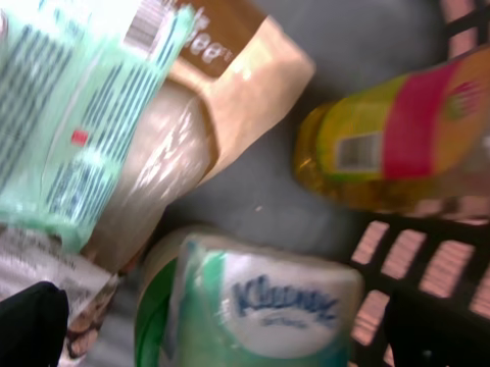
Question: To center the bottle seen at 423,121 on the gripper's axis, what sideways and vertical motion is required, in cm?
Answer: Right: 7.1 centimetres and up: 4.1 centimetres

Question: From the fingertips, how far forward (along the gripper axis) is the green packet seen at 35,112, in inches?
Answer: Approximately 1.9 inches

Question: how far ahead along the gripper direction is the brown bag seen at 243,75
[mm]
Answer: Approximately 114 millimetres

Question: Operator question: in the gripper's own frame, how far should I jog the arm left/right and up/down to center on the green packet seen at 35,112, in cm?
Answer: Left: 6.7 centimetres and up: 4.3 centimetres

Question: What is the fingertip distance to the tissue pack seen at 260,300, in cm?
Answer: Approximately 1.9 centimetres

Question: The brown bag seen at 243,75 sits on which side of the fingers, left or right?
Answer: Right

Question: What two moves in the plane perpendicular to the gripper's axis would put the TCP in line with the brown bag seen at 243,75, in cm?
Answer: Right: 1.3 centimetres and up: 4.6 centimetres

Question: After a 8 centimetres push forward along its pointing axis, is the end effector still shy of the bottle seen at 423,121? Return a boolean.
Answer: False

